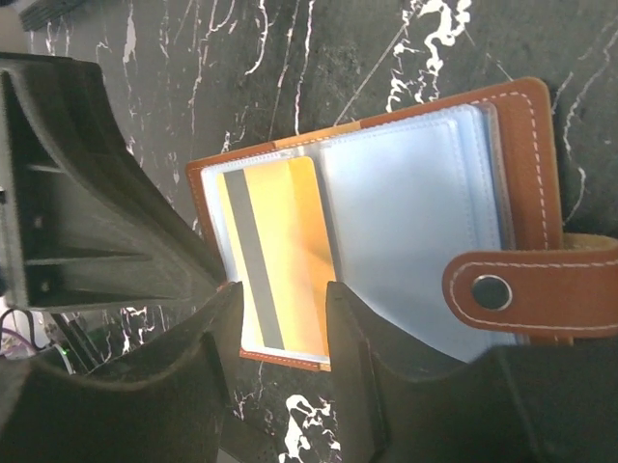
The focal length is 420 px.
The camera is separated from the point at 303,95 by 6.6 in.
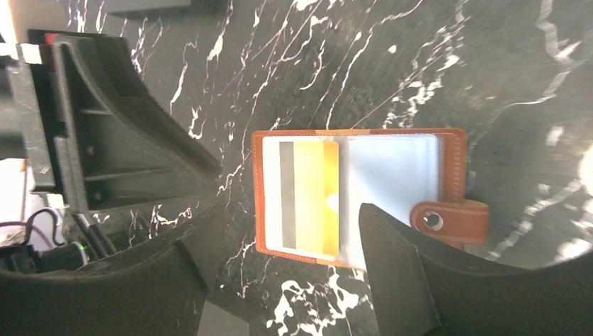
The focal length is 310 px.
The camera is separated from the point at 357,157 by 8.1 in.
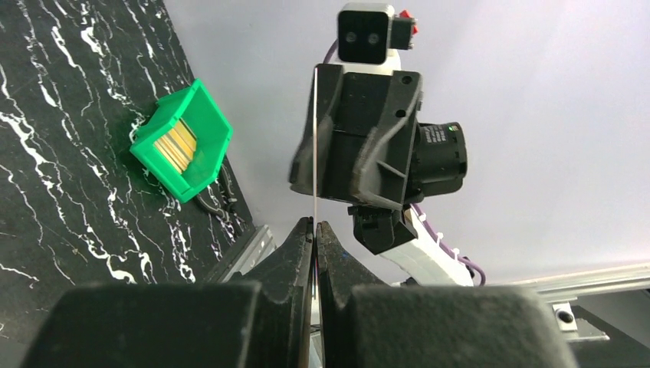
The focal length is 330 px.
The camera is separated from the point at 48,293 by 13.6 in.
